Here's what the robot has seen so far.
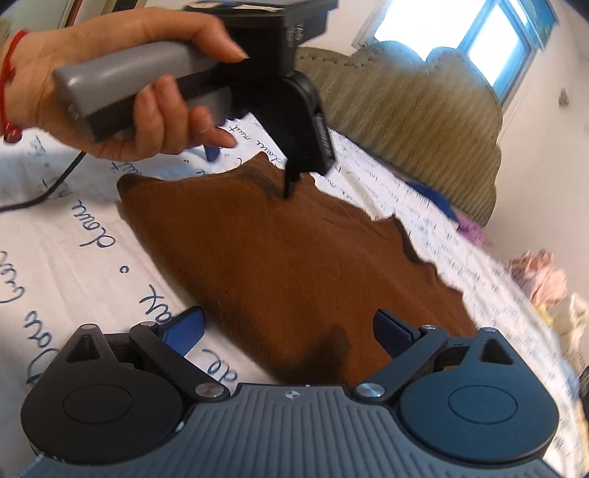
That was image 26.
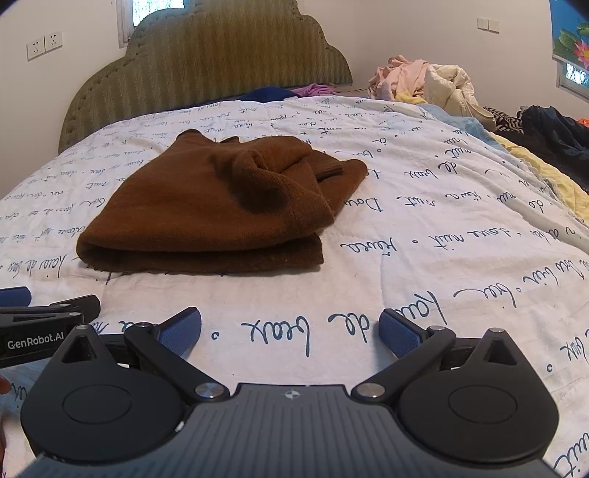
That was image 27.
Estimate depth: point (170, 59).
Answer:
around 38.5 inches
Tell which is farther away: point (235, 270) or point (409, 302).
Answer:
point (235, 270)
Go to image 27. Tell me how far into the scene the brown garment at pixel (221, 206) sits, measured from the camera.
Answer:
around 8.1 inches
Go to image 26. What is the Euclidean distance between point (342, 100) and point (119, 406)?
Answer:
around 46.6 inches
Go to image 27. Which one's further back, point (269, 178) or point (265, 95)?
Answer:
point (265, 95)
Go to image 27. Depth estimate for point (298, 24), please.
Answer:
around 54.0 inches
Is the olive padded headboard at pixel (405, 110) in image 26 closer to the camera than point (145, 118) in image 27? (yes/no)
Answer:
no
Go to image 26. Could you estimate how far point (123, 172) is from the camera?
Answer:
around 7.6 inches
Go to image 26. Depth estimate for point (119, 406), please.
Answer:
around 1.7 inches
